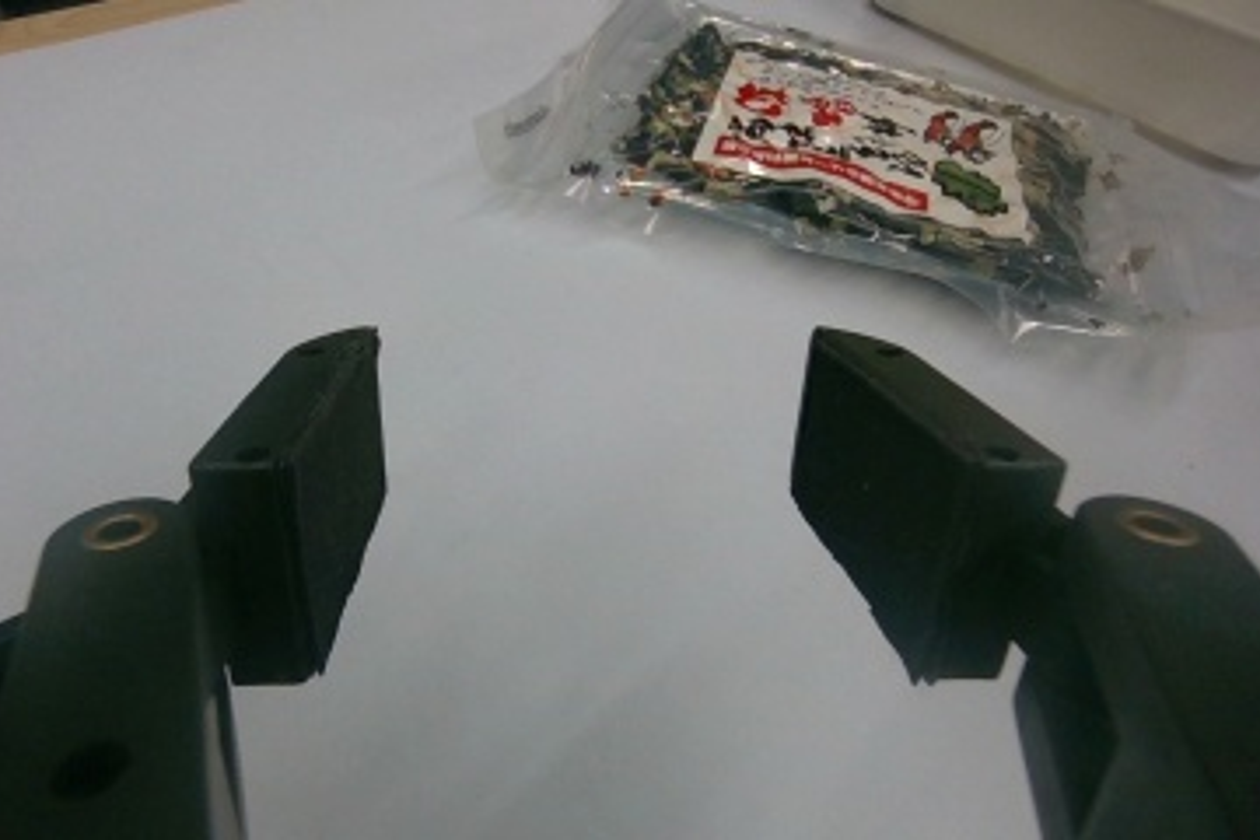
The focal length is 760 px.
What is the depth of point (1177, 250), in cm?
26.1
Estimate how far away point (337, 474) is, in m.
0.09
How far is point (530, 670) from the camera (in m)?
0.16
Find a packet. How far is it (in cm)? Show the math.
Pixel: (740, 120)
Opposite edges: (547, 81), (1197, 265)
Apparent size = √((1197 − 547)² + (265 − 81)²) = 676 px
Physical size ≈ 24.9 cm
Depth = focal length × physical size ÷ apparent size = 760 × 24.9 ÷ 676 = 28.0 cm
